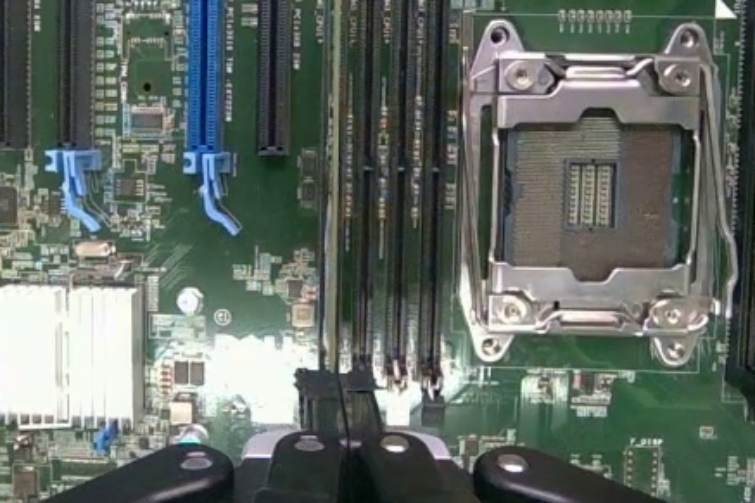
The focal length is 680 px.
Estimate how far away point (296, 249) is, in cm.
21.1
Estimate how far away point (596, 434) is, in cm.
20.9
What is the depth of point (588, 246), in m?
0.20
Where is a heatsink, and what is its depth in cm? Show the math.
Location: (66, 355)
Opposite edges: (67, 289), (67, 427)
Apparent span = 427 - 289 = 138 px
True span ≈ 4.3 cm
Distance = focal length · true span / apparent span = 680 · 4.3 / 138 = 21.2 cm
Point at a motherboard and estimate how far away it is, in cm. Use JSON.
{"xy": [279, 68], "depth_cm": 20.6}
